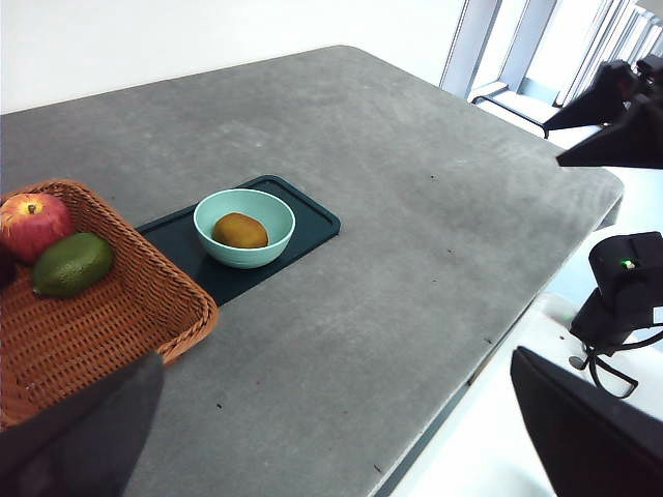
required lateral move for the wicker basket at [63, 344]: left
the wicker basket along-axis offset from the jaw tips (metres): 0.290
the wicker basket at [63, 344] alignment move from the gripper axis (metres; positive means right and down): (-0.267, 0.175)
